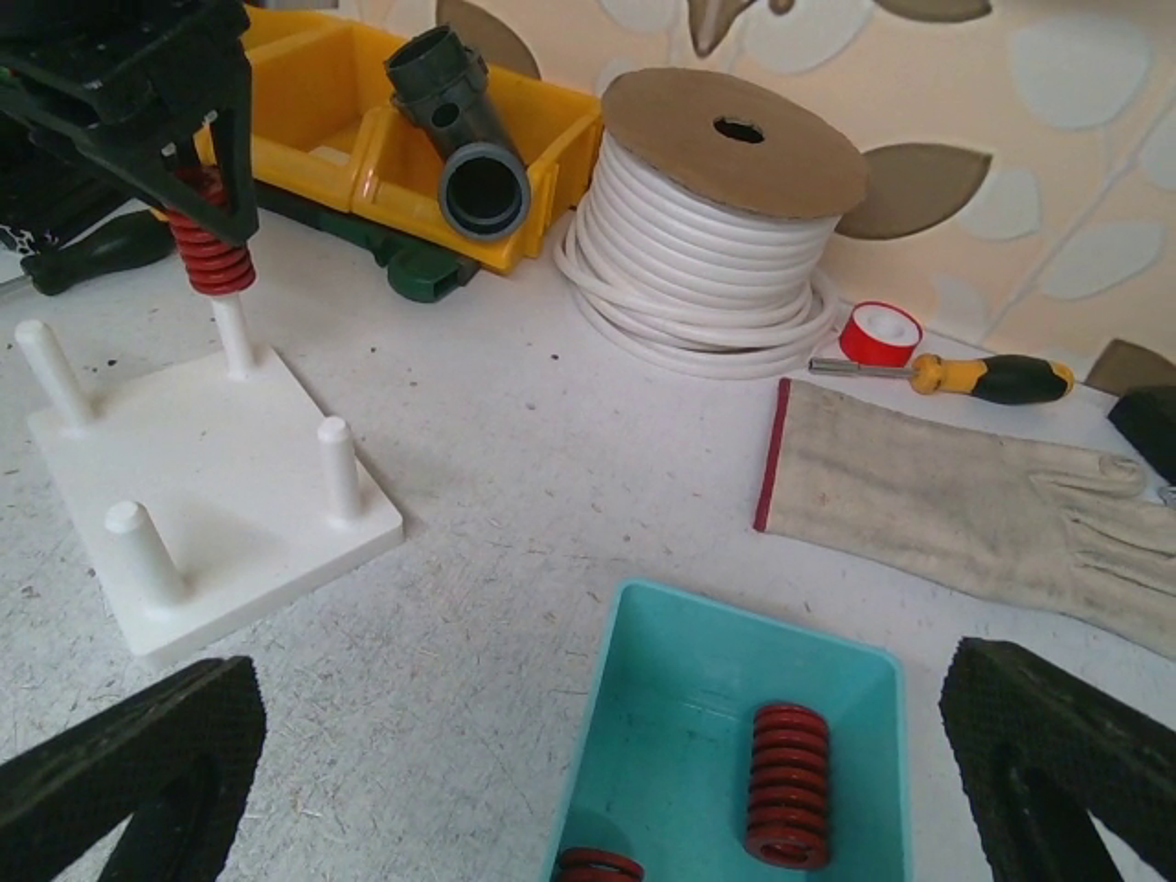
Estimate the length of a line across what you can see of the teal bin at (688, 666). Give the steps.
Physical size ≈ 12.2 cm
Edges: (583, 732), (904, 732)
Size in pixels = 904 - 583 = 321 px
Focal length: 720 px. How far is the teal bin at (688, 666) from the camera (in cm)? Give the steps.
Distance from the camera = focal length · physical size / size in pixels = 720 · 12.2 / 321 = 27.4 cm
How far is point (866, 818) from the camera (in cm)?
24.0
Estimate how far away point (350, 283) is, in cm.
47.2
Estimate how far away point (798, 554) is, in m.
0.373
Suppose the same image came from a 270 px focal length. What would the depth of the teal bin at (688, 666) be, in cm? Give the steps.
Distance from the camera = focal length · physical size / size in pixels = 270 · 12.2 / 321 = 10.3 cm
